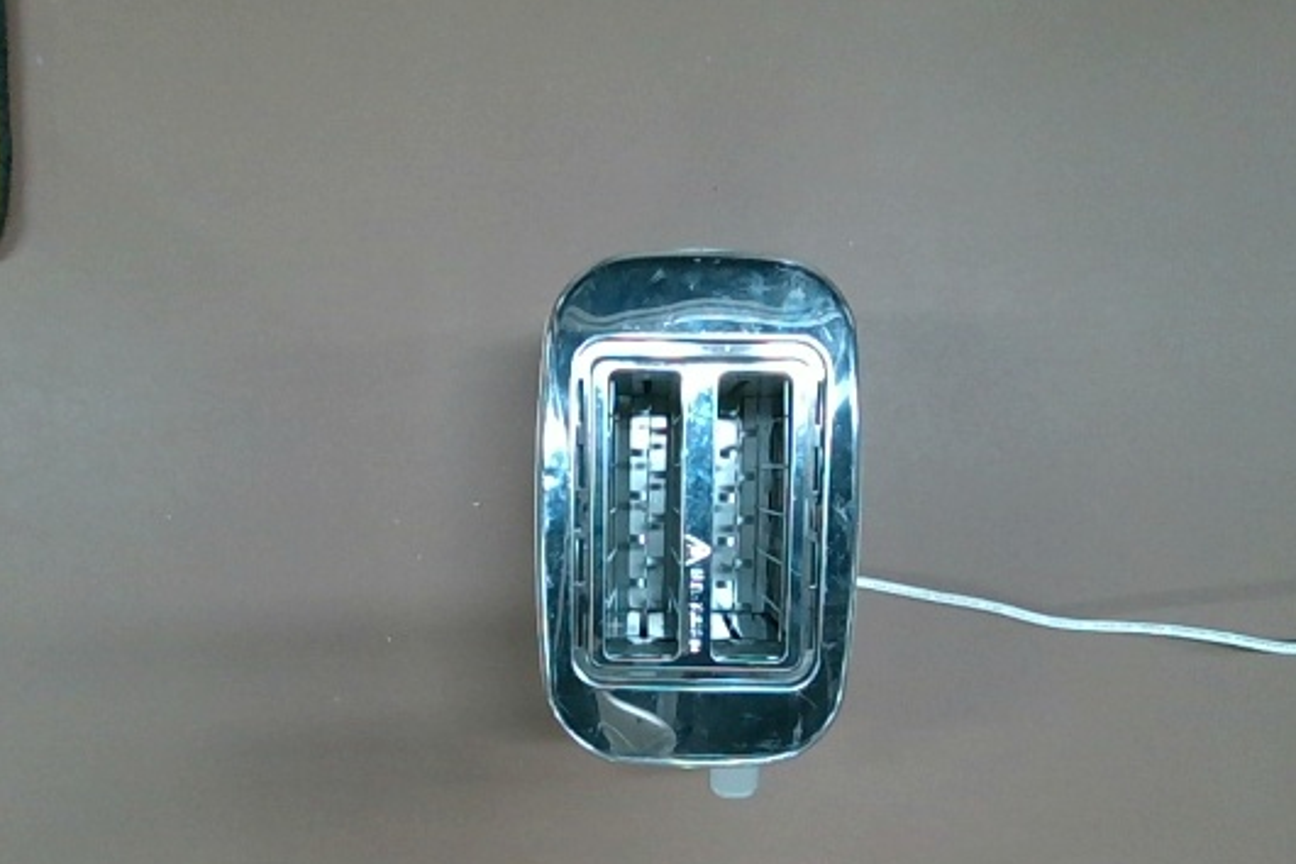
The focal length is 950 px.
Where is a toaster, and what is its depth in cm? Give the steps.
Location: (699, 530)
Edge pixels: (698, 255), (698, 767)
Size in pixels = 767 - 255 = 512 px
True size: about 24.6 cm
Depth = focal length * true size / size in pixels = 950 * 24.6 / 512 = 45.6 cm
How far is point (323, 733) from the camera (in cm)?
65.1
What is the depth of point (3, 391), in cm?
63.3
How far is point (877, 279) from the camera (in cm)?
61.2
